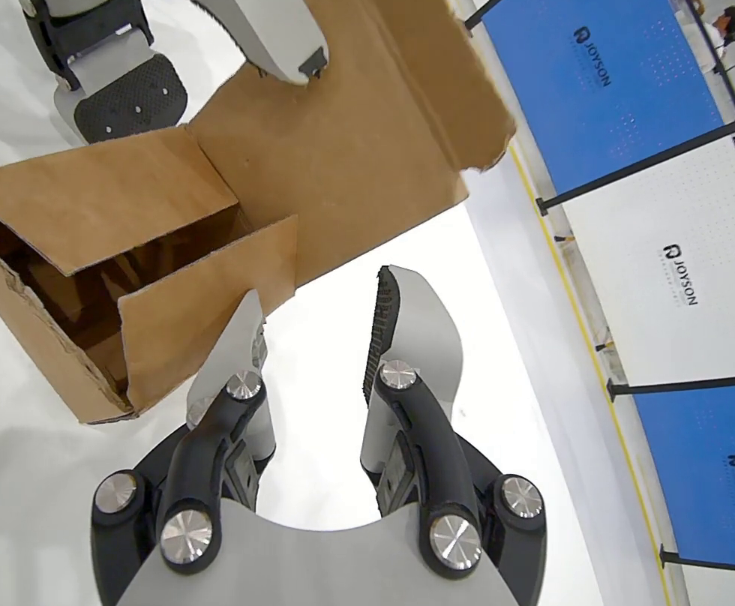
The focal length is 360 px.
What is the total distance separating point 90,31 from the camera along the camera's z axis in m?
0.135

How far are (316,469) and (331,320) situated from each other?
10.0 cm

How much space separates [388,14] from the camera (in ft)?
0.328

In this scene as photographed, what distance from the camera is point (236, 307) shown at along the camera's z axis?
125mm

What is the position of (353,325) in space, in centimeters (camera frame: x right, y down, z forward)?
(-1.5, 1.7, 28.7)

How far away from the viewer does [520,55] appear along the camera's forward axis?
7.464ft

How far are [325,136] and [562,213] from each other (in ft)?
9.090

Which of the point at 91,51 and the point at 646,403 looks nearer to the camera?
the point at 91,51

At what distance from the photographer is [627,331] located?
2521mm

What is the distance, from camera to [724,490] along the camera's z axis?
238.2cm

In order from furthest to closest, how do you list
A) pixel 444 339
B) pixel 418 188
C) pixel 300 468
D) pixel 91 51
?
1. pixel 300 468
2. pixel 91 51
3. pixel 418 188
4. pixel 444 339

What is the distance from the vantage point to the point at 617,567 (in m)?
2.094

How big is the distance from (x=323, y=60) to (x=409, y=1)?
0.093 feet

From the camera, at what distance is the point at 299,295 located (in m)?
0.258

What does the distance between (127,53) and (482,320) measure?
1.232 feet

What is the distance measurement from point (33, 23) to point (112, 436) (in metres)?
0.175

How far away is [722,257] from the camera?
207.8 centimetres

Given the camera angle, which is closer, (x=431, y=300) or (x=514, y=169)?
(x=431, y=300)

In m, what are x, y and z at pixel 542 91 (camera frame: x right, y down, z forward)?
(1.075, -1.315, 2.287)

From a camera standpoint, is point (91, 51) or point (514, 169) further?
point (514, 169)

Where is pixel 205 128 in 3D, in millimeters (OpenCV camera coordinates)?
(-65, -68, 137)

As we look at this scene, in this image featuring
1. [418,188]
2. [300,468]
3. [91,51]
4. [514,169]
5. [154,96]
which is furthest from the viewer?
[514,169]

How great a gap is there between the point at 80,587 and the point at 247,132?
0.201 metres
